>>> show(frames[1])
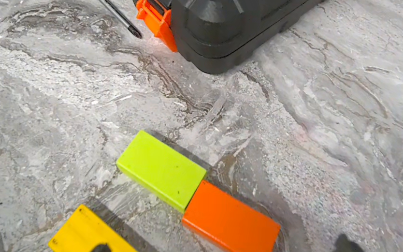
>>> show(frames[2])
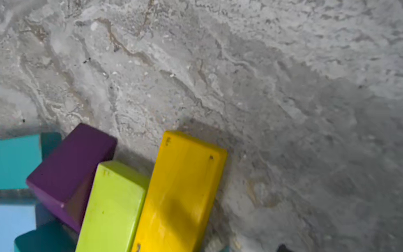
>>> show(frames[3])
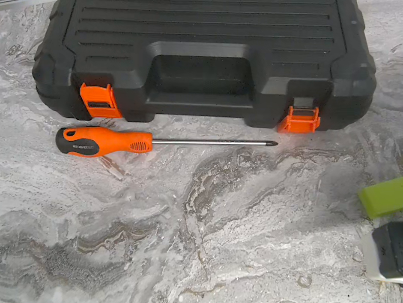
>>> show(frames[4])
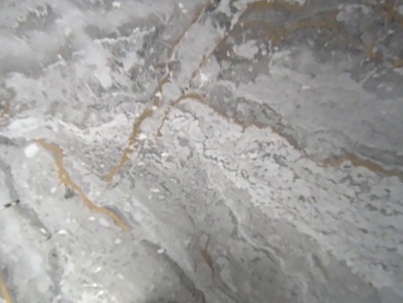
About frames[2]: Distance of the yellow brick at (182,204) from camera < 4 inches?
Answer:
No.
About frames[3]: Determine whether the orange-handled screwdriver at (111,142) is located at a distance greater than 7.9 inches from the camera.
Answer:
Yes.
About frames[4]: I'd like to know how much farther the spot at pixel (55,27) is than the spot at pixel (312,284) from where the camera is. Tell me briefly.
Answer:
0.9 inches farther.
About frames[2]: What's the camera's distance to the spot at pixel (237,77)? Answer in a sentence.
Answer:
It's 5.0 inches away.
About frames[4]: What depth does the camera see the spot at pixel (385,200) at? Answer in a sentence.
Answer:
The camera is 3.8 inches from the spot at pixel (385,200).
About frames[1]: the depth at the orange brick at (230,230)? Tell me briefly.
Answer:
Maybe 8.8 inches.
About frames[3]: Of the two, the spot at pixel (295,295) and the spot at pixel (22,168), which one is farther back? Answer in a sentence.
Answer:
The spot at pixel (22,168) is more distant.
